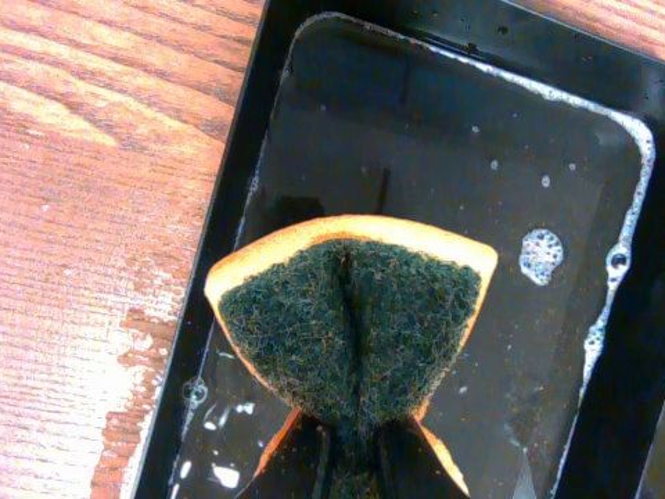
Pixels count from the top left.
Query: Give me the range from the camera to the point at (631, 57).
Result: The camera is 161 mm from the point at (631, 57).
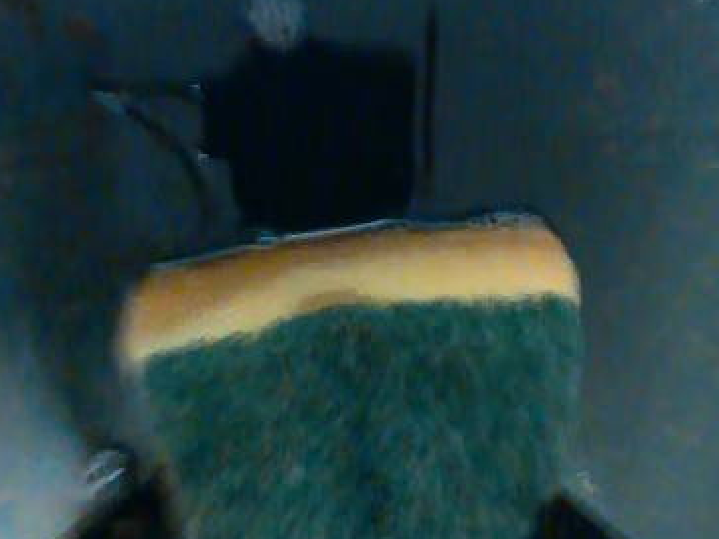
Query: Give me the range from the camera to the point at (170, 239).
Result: The camera is 89 mm from the point at (170, 239).
